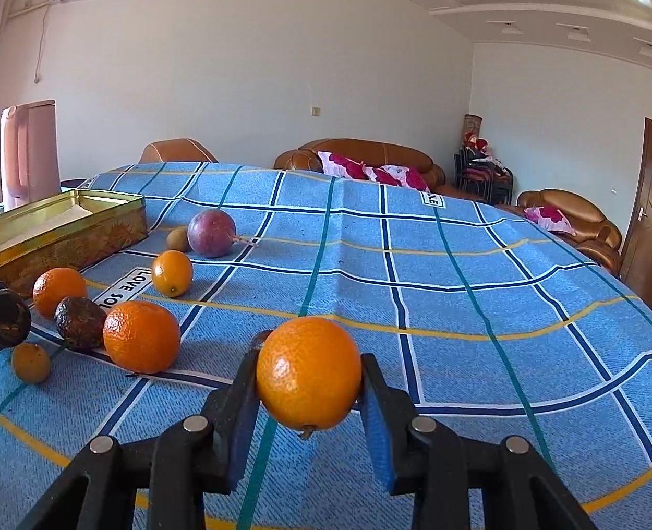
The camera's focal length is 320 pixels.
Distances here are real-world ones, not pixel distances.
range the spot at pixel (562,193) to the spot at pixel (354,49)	273 centimeters
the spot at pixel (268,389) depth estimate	9 centimeters
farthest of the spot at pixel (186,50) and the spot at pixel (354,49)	The spot at pixel (354,49)
